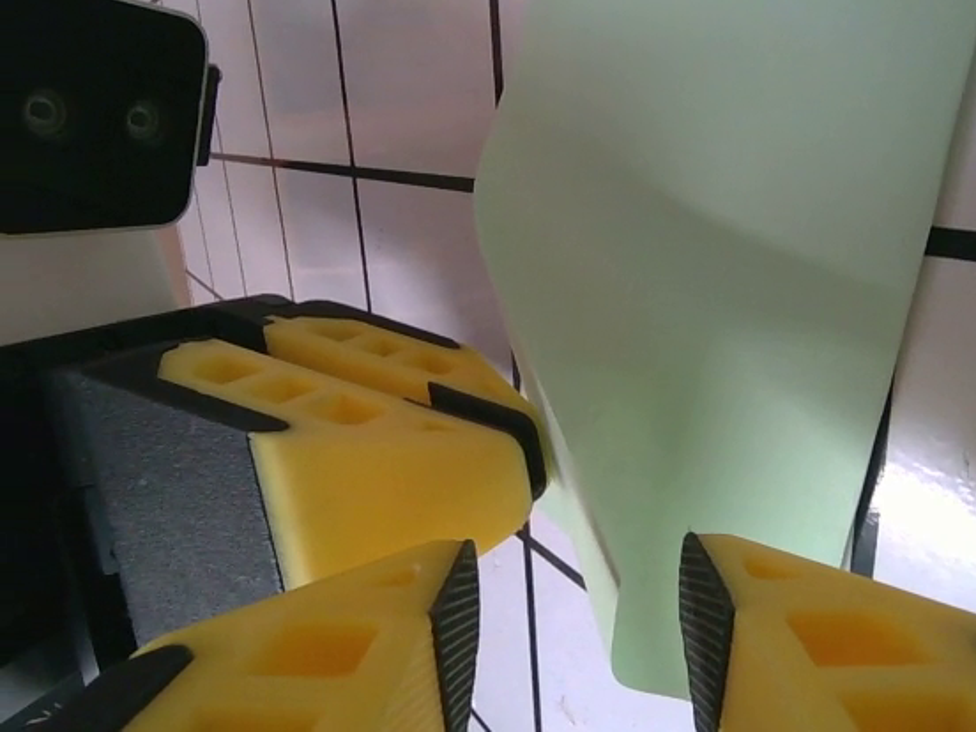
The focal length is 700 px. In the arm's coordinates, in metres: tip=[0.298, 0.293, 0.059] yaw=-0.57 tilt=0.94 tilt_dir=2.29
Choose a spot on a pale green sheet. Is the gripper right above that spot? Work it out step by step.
Pale green sheet: at (713, 167)
Where the gripper would land: (796, 471)
Error right in the image: about -0.018 m
Error up in the image: about 0.051 m
Image right, in the arm's axes = (cos(yaw), sin(yaw)) = (cos(-0.57), sin(-0.57)) = (0.842, -0.540)
Image up, in the arm's axes = (-sin(yaw), cos(yaw)) = (0.540, 0.842)
Move = error right * image right + error up * image up = -0.018 * (0.842, -0.540) + 0.051 * (0.540, 0.842) = (0.012, 0.053) m
New position = tip + move = (0.298, 0.293) + (0.012, 0.053) = (0.310, 0.346) m
Length of the move = sqrt(0.012^2 + 0.053^2) = 0.054 m
Lined up (within 0.02 m)? 0.054 >= 0.02, so no
